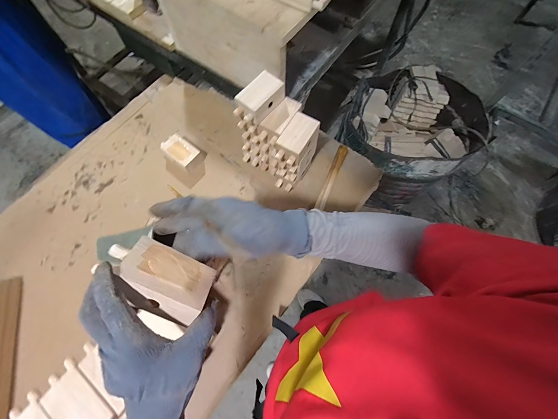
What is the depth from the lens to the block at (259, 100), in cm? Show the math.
Edges: (245, 112), (279, 79)
Real size across the view ≈ 8.7 cm
Size in the image = √((279 - 245)² + (112 - 79)²) = 47 px
Focal length ≈ 270 px
Depth = focal length × real size / size in the image = 270 × 8.7 / 47 = 50.0 cm
